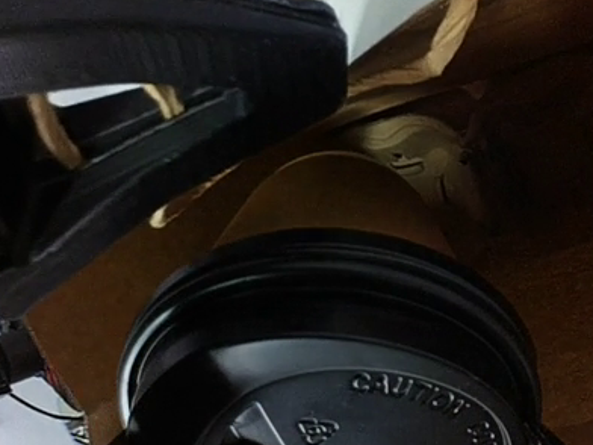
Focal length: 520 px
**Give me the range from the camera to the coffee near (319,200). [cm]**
About 11.6 cm

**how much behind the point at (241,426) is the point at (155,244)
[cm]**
About 9.4 cm

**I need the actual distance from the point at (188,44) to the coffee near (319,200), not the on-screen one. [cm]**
About 5.9 cm

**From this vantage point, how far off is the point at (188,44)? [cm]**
About 6.3 cm

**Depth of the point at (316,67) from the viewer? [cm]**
About 7.3 cm

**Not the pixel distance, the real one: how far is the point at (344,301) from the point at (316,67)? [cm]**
About 3.6 cm

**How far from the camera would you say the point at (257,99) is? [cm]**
About 7.4 cm

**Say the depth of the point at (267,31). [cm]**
About 6.6 cm

